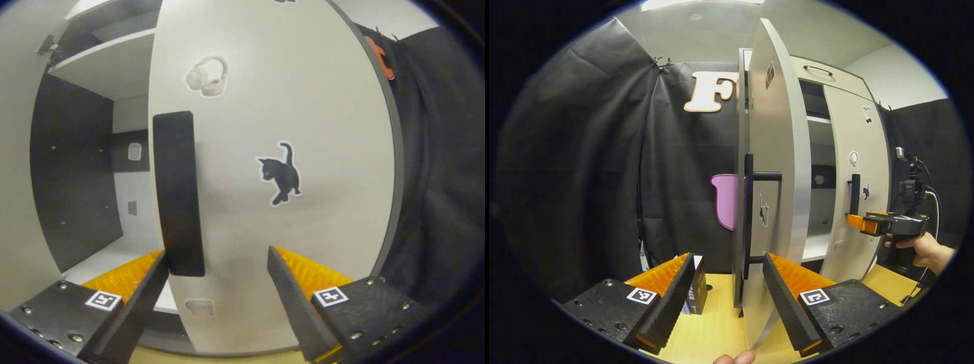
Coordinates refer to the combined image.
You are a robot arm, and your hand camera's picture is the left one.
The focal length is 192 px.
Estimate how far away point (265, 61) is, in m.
0.15
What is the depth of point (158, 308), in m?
0.20
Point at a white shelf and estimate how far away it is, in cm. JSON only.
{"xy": [106, 64], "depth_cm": 27.9}
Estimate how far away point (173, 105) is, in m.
0.16
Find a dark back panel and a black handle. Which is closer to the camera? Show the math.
Dark back panel: pixel (76, 179), depth ≈ 33.6 cm
Black handle: pixel (178, 190), depth ≈ 13.3 cm
Depths: 13.3 < 33.6
Answer: black handle
